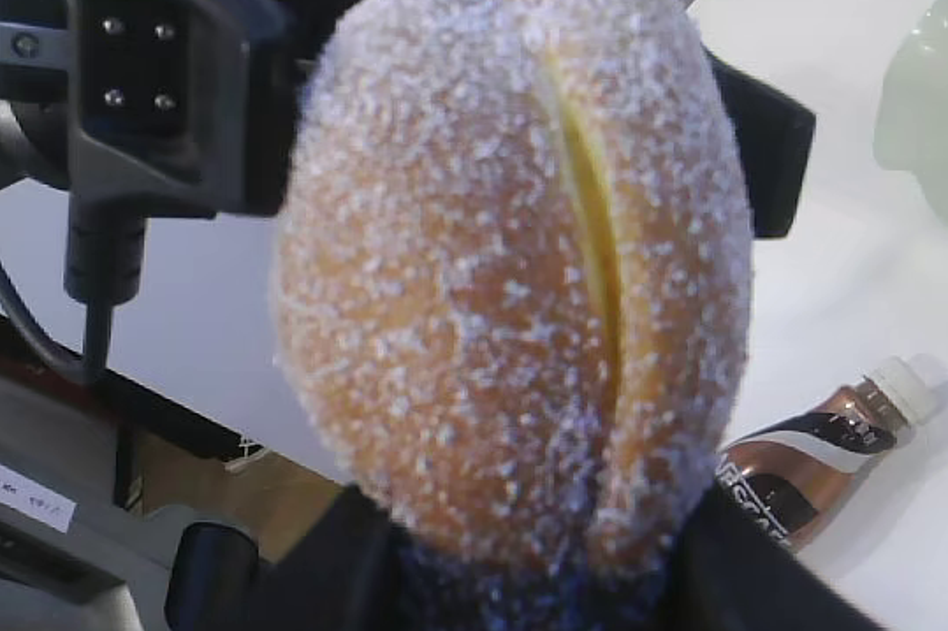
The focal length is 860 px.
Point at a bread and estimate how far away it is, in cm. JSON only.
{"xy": [509, 292], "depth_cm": 8.2}
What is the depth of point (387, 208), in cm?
8.5
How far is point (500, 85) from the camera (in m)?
0.09
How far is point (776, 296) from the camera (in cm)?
56.5
